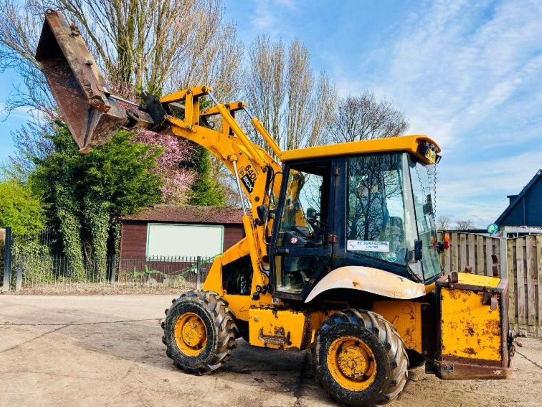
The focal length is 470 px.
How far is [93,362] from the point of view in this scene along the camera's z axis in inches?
236

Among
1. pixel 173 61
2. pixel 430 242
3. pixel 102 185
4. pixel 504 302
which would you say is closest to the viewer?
pixel 504 302

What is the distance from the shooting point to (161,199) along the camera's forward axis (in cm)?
1871

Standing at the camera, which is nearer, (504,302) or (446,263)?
(504,302)

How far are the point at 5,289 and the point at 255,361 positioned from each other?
10.9 m

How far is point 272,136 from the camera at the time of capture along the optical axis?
2725cm

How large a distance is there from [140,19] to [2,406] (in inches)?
802

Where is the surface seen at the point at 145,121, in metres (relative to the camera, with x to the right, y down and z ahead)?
(-1.66, -1.09, 6.21)

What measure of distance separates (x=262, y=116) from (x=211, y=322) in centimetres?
2360

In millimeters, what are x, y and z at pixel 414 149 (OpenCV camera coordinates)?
(1421, -538, 4611)

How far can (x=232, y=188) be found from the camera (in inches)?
1074

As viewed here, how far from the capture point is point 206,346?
5.37m

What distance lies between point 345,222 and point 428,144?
1.21m

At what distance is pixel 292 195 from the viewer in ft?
17.1

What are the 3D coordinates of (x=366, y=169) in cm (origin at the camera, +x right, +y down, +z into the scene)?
(98, -35, 477)

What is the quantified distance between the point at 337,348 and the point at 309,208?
4.99 feet

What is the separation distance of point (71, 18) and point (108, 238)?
10.4 metres

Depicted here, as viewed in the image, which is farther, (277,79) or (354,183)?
(277,79)

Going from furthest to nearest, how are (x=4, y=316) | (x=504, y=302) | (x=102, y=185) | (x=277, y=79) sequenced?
(x=277, y=79) → (x=102, y=185) → (x=4, y=316) → (x=504, y=302)

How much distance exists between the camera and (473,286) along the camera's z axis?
14.1ft

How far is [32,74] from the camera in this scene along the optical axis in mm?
20409

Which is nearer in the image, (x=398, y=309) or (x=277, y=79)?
(x=398, y=309)

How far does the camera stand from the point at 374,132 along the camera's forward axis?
32126mm
